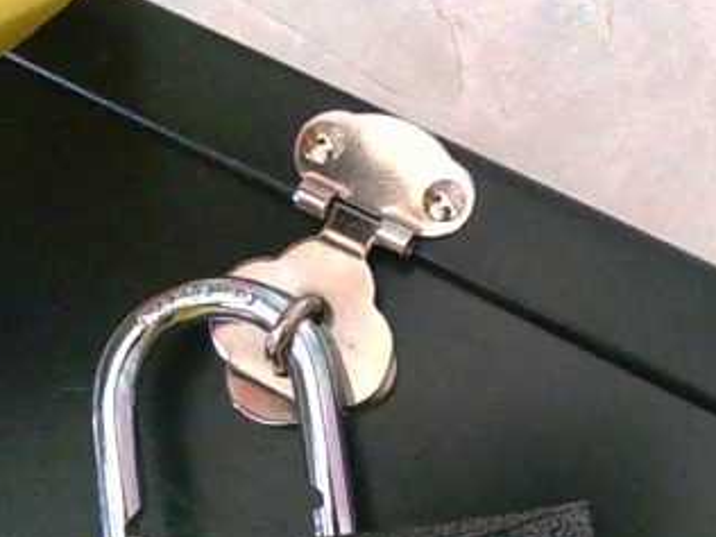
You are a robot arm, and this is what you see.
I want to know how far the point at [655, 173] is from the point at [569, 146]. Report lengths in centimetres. about 3.0 centimetres
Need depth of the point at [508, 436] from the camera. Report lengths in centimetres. about 9.8 centimetres
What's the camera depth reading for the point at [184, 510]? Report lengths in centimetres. about 10.3 centimetres
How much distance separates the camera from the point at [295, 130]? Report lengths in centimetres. about 10.8 centimetres
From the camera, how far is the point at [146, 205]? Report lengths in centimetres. about 11.0 centimetres
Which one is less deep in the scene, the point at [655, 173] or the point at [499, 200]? the point at [499, 200]
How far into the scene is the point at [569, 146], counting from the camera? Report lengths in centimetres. about 29.4 centimetres
